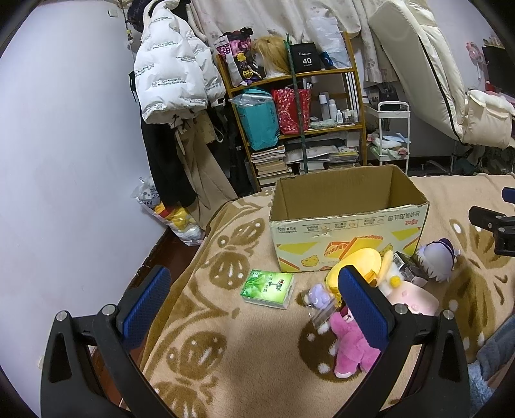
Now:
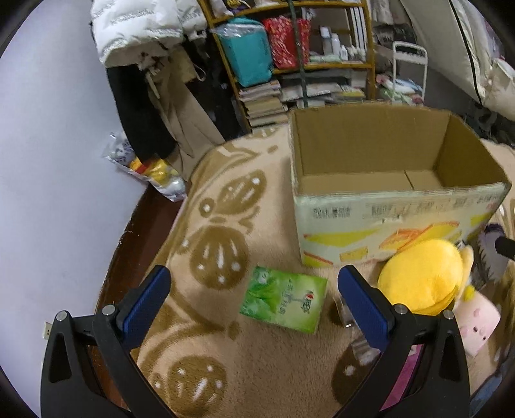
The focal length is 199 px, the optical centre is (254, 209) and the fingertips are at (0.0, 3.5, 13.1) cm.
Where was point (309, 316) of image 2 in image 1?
[281, 292]
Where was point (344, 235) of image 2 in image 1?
[298, 245]
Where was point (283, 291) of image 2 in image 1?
[266, 280]
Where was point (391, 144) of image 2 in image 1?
[347, 195]
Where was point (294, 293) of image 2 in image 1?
[272, 280]
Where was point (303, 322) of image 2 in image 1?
[277, 296]
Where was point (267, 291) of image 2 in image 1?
[257, 281]
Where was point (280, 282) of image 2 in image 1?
[265, 276]
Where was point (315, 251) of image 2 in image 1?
[285, 258]
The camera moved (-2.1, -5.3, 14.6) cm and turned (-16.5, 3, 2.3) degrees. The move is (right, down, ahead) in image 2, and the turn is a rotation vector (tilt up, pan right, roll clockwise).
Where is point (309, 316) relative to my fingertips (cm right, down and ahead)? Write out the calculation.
In image 1: (281, 292)
Lens distortion: large, but it mostly cancels out here
With the camera's turn undone = (281, 292) rotated by (16.5, -3, -2.3) degrees = (271, 229)
Parallax in y = 229 - 316 = -87 px
Pixels from centre = 229 - 209 = 20 px
Depth = (focal length * move down - pixels from centre * move ahead) / parallax = (199 * (-5.3) - 20 * 14.6) / (-87) = (-1054.7 - 292) / (-87) = -1346.7 / (-87) = 15.5 cm
Right of the camera ~ 4.9 cm
Down from the camera ~ 9.6 cm
Offset = (right, down, depth) - fingertips = (4.9, 9.6, 15.5) - (0.0, 3.5, 13.1) = (4.9, 6.1, 2.4) cm
Would the fingertips close on that exact spot? no
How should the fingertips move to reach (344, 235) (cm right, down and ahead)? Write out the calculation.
In image 1: (298, 245)
Lens distortion: too large to triangulate
Depth ~ 14.7 cm
Right of the camera ~ 7.1 cm
Down from the camera ~ 2.1 cm
Offset = (right, down, depth) - fingertips = (7.1, 2.1, 14.7) - (0.0, 3.5, 13.1) = (7.1, -1.4, 1.6) cm
Would the fingertips close on that exact spot? no
